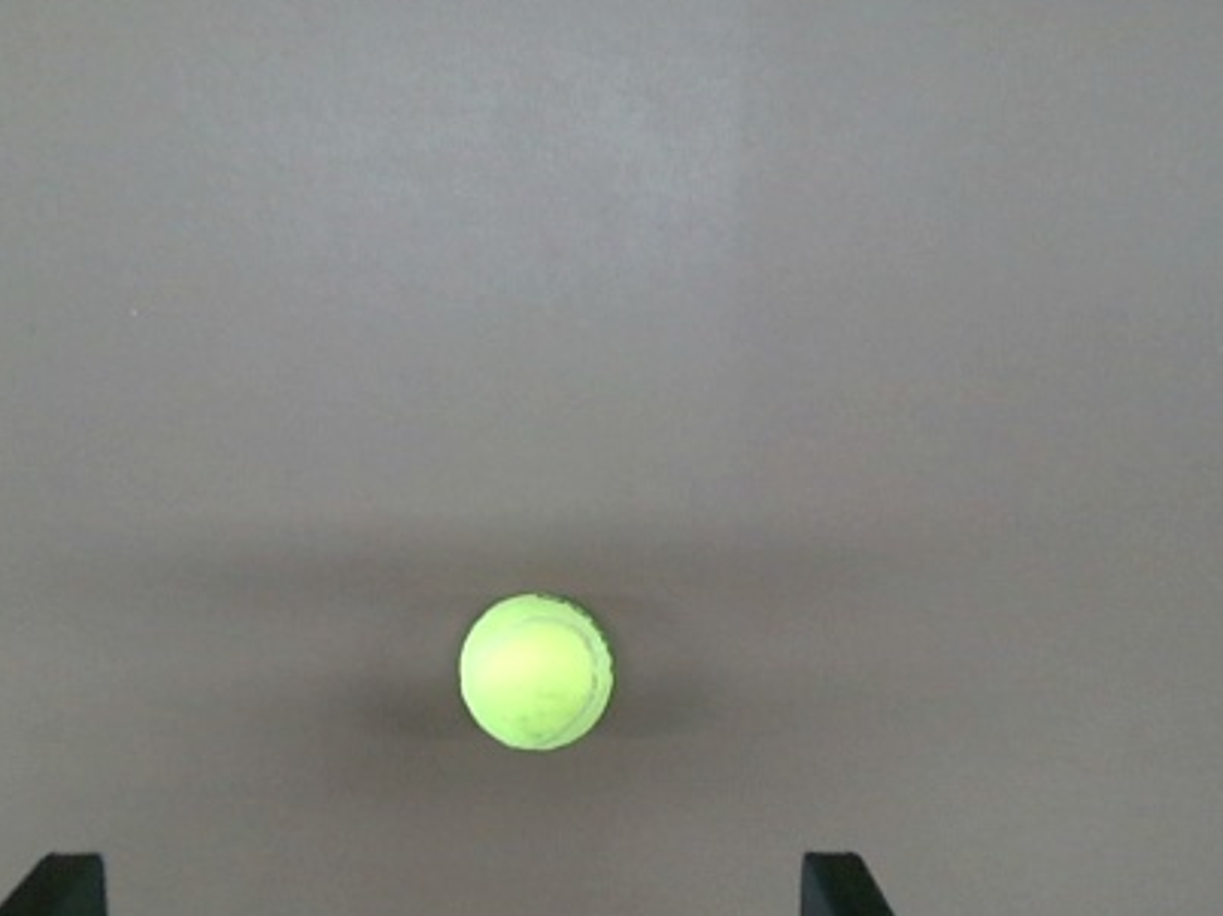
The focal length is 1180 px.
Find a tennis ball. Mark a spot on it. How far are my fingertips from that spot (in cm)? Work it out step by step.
Where the fingertips would meet: pixel (457, 873), depth ≈ 16.4 cm
Tennis ball: pixel (538, 674), depth ≈ 49.2 cm
Forward = object depth - fingertip depth = 49.2 - 16.4 = 32.8 cm
Right of the fingertips ≈ 1.3 cm
Down from the fingertips ≈ 4.1 cm
Total distance = sqrt(forward^2 + right^2 + down^2) = sqrt(32.8^2 + 1.3^2 + 4.1^2) = 33.1 cm
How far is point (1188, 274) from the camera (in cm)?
52.5
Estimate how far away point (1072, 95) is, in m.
0.518
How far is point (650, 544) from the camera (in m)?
0.538
